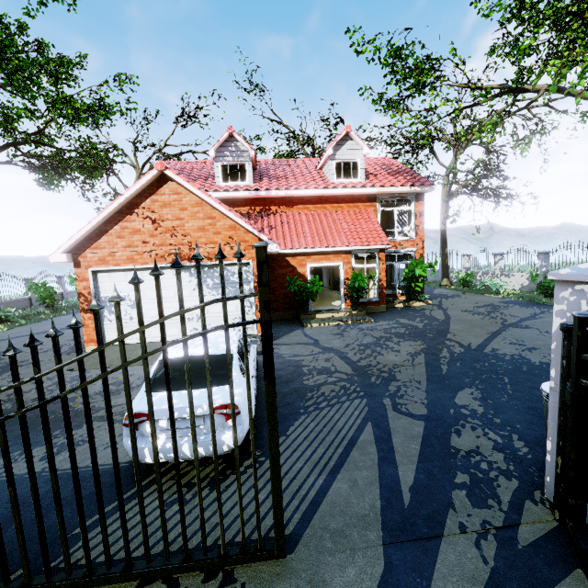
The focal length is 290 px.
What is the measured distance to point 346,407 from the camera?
5.55m

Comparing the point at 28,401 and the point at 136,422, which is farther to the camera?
the point at 28,401

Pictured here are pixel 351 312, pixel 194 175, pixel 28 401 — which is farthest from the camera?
pixel 194 175

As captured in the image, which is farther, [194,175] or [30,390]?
[194,175]

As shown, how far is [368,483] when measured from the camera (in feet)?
12.0

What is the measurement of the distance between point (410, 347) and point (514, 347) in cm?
281

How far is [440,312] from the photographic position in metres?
13.8

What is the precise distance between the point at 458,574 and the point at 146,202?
34.7 feet

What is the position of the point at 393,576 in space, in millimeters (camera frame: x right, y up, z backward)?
(879, -2492, -2594)

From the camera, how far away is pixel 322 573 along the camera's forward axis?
8.68 feet

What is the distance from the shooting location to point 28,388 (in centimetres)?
730

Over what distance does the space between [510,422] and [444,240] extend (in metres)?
21.8

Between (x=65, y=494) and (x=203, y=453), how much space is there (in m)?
1.82

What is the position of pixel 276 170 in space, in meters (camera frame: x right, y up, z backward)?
(-1.07, 7.41, -17.64)

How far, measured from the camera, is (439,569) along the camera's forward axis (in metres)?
2.64

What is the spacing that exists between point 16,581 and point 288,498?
8.31 feet

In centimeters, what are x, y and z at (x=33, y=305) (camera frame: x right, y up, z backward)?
(-1827, -81, -2062)

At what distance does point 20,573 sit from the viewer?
2783 mm

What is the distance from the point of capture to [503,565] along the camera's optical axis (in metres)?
2.64

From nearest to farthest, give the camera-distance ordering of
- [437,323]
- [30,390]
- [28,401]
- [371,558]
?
[371,558] < [28,401] < [30,390] < [437,323]

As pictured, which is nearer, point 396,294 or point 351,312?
point 351,312

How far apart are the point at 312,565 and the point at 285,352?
252 inches

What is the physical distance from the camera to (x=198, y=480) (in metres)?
2.60
